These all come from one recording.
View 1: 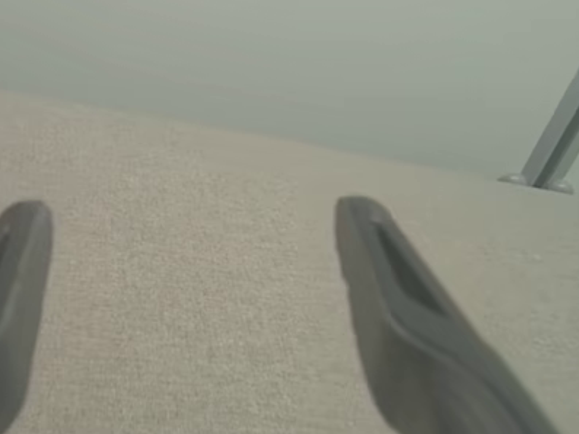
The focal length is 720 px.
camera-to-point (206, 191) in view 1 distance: 41.2 centimetres
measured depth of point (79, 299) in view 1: 30.1 centimetres
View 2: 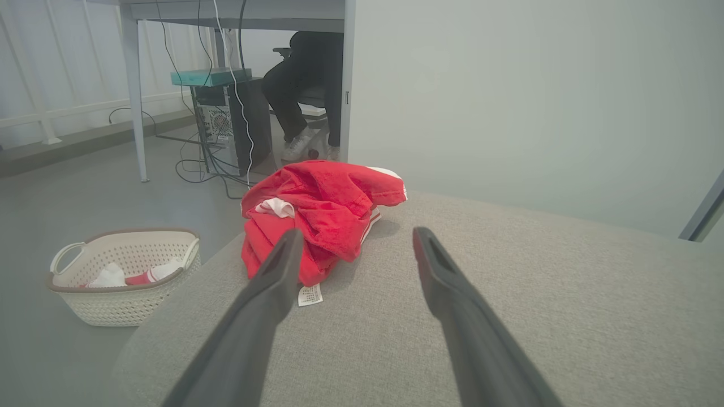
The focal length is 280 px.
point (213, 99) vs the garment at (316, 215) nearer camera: the garment at (316, 215)
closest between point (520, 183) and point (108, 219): point (520, 183)
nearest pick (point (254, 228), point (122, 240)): point (254, 228)
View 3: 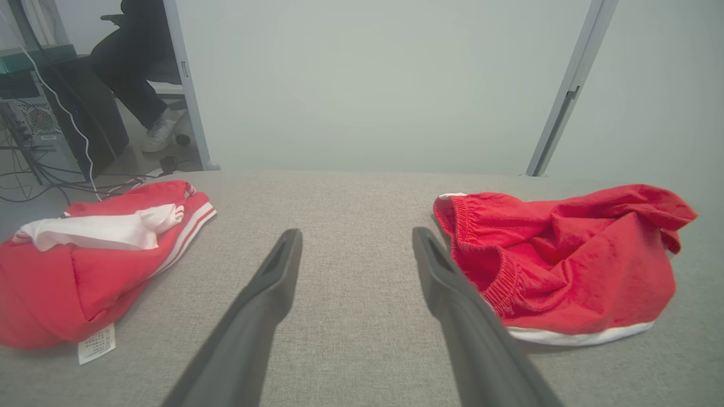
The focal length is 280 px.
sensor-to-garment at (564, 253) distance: 28.3 centimetres
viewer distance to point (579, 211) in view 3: 30.1 centimetres
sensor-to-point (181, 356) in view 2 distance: 24.8 centimetres
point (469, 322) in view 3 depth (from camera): 6.7 centimetres
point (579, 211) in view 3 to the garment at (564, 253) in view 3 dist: 5.7 centimetres
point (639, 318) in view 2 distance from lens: 28.0 centimetres
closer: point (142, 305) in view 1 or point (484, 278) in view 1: point (142, 305) in view 1
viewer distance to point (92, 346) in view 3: 21.2 centimetres
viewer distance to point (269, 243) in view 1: 38.1 centimetres
